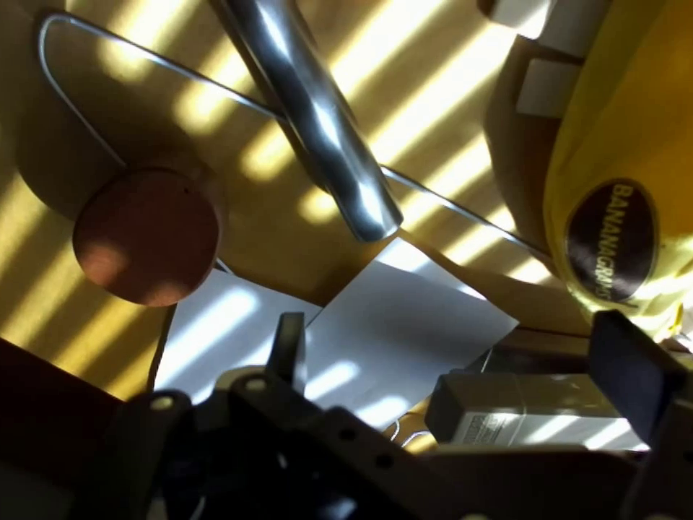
Say which is more distant from the camera: the round reddish-brown disc at (146,235) or the spot at (654,89).
the round reddish-brown disc at (146,235)
Report the depth value at the desk among small pale tiles at (529,136).
20.3 cm
The pale box at (546,398): more than 30 cm from the lens or not?
nope
Report the depth value at the spatula at (330,131).
18.8 cm
I need to know: is the spot at (128,500) over 12 cm from the camera?
nope
